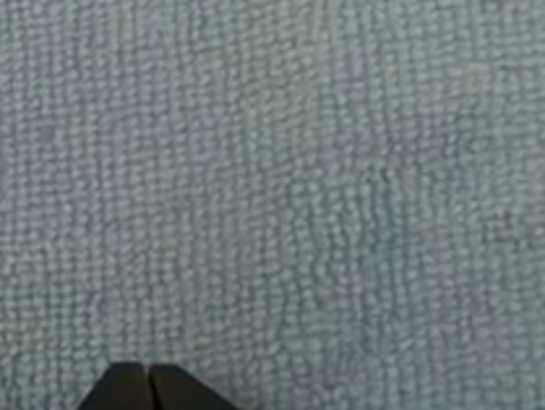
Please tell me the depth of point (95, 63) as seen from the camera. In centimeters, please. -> 12.0cm
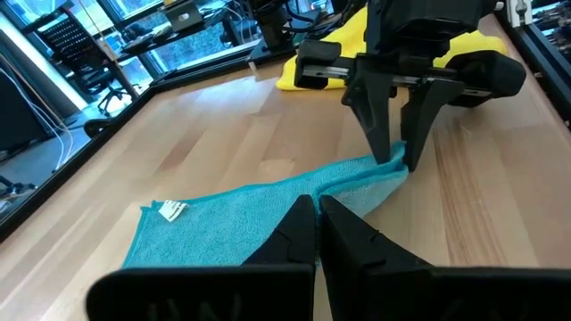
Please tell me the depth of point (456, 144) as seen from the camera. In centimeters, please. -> 26.1cm
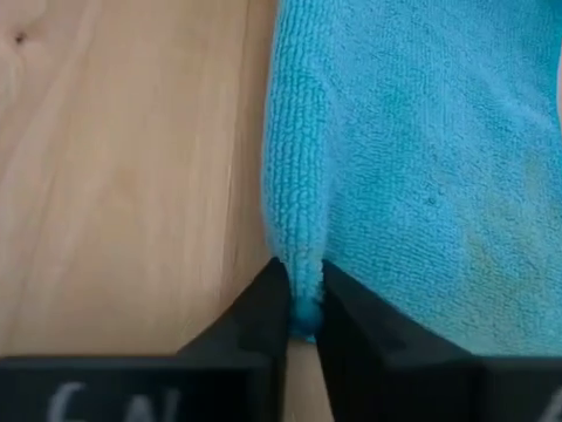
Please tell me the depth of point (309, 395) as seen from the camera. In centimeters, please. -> 10.2cm
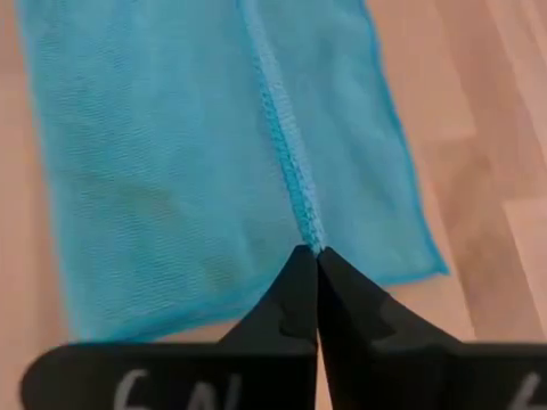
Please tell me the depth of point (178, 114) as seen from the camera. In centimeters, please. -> 22.4cm
